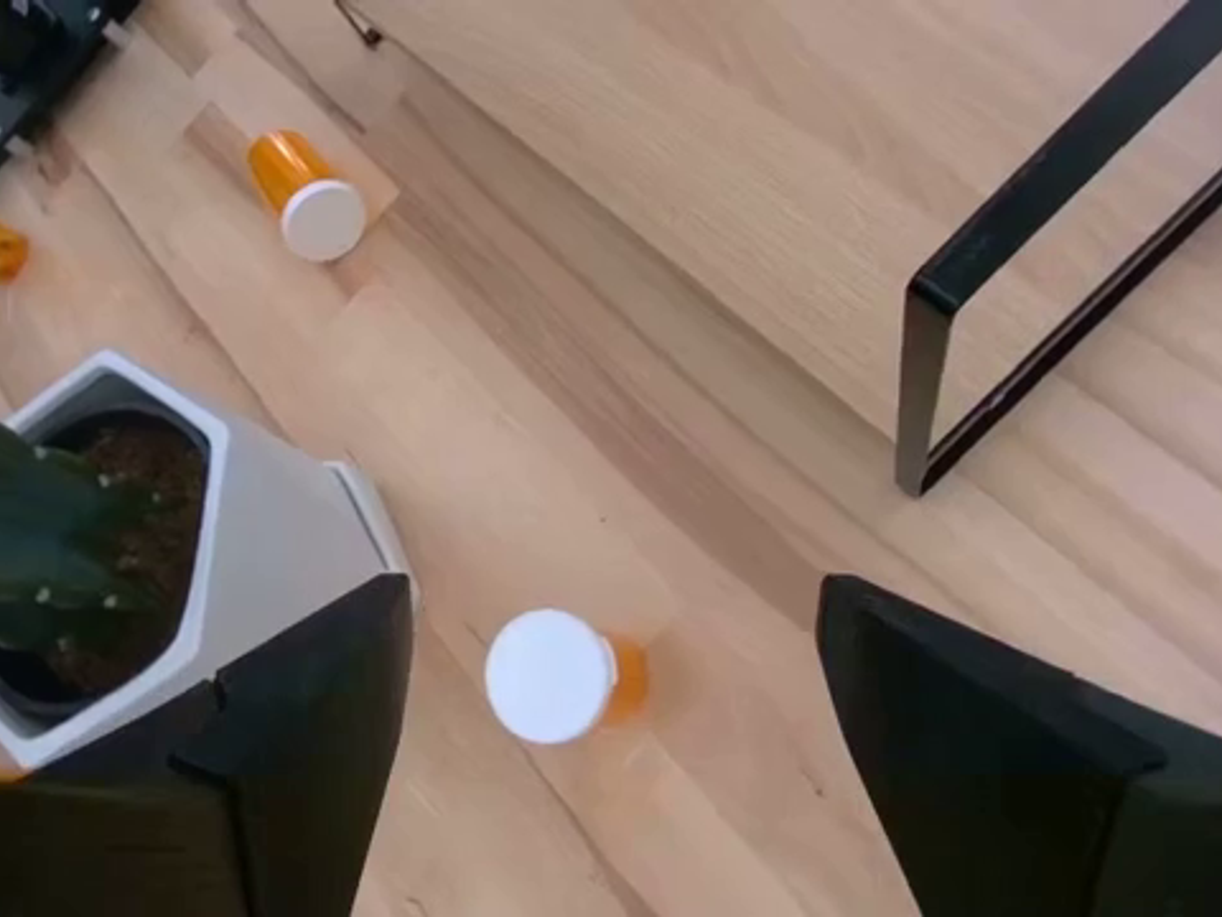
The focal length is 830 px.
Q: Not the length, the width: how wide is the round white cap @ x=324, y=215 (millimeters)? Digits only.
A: 46
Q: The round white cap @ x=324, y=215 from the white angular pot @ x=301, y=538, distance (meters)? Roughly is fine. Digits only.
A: 0.20
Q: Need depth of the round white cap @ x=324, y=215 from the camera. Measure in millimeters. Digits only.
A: 435
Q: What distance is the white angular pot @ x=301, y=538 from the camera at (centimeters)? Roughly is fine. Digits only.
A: 31
